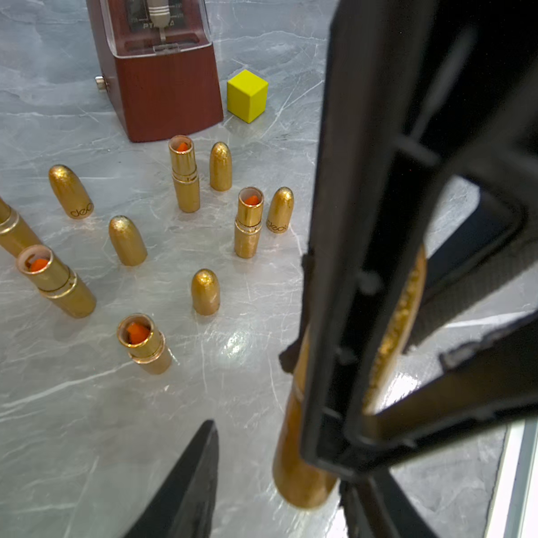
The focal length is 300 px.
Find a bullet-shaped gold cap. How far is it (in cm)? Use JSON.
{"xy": [124, 234], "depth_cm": 19.5}
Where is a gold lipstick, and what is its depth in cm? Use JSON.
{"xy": [1, 223], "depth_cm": 17.7}
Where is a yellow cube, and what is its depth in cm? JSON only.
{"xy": [246, 86], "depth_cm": 29.0}
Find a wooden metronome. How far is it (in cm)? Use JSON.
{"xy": [154, 43], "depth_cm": 23.3}
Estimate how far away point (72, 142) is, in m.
0.26
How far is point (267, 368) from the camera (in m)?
0.20
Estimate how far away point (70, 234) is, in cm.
22.4
